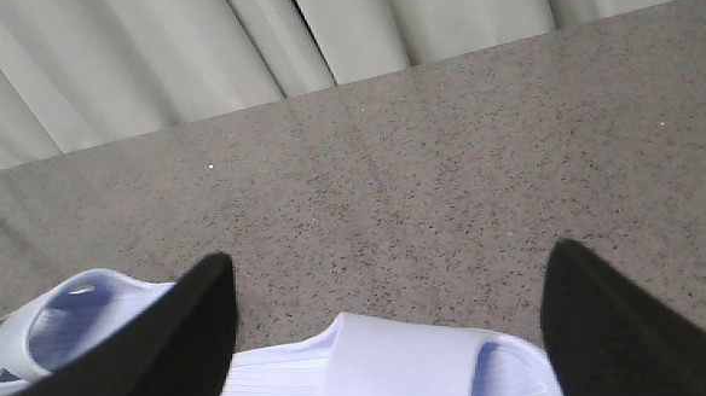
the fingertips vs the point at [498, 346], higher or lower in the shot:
higher
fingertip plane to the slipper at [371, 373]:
14 centimetres
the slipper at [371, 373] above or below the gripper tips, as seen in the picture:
below
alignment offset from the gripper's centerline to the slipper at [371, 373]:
left 1 centimetre, down 15 centimetres
